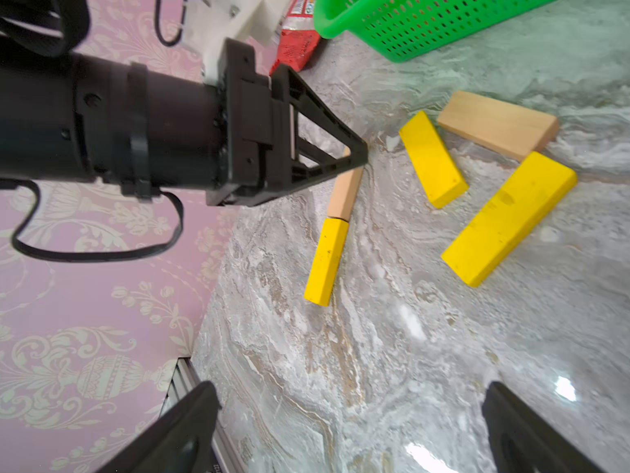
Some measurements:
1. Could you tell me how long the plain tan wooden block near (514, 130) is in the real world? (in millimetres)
Maybe 89 mm.
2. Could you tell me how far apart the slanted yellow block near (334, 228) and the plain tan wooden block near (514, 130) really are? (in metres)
0.186 m
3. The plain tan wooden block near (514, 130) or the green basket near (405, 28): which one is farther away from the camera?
That's the green basket.
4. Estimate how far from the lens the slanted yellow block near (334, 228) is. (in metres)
It's roughly 0.311 m from the lens.
